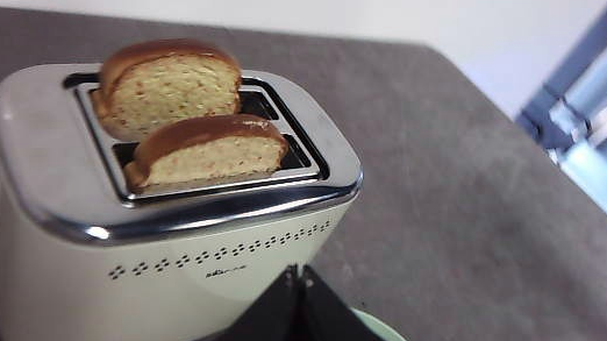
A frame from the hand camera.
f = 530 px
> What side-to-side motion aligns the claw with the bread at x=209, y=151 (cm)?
5.4 centimeters left
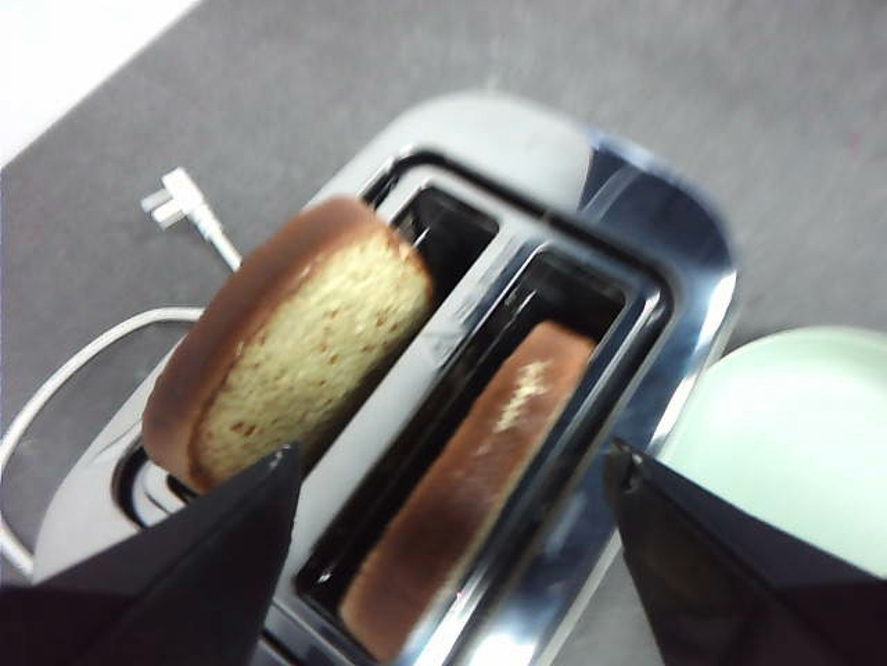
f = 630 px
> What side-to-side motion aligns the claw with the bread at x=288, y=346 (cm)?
5.2 centimeters left
